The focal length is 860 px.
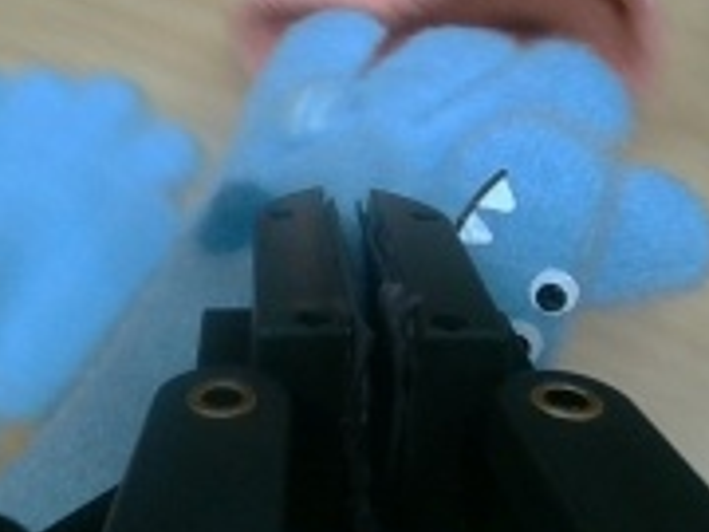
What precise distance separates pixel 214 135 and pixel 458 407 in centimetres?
15.7

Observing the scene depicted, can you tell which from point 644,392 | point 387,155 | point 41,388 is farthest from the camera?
point 644,392

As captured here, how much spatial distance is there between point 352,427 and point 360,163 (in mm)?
43

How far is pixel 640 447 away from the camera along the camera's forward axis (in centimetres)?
6.8

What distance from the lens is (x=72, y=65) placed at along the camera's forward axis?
231 mm

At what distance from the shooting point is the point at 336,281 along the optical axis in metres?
0.083

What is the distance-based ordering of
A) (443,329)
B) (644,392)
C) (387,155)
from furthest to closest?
(644,392), (387,155), (443,329)

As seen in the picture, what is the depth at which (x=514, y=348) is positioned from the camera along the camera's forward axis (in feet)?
0.254

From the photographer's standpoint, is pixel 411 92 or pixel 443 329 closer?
pixel 443 329

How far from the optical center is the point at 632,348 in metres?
0.195

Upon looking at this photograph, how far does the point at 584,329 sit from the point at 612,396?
0.413ft

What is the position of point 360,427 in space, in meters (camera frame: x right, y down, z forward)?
(0.000, 0.015, 0.081)

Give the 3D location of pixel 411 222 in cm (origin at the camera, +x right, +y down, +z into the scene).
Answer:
(0.6, -0.5, 9.4)

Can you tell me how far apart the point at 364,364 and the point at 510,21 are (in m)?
0.139

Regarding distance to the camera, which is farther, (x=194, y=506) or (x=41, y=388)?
(x=41, y=388)

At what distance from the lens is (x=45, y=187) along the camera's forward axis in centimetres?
19.5

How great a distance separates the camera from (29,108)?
0.694 feet

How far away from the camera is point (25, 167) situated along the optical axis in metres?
0.198

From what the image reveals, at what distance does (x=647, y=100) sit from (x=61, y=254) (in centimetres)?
15.7

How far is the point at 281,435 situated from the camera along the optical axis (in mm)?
67

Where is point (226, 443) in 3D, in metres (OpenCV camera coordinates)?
(-0.010, 0.013, 0.065)

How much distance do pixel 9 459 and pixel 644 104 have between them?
180 mm
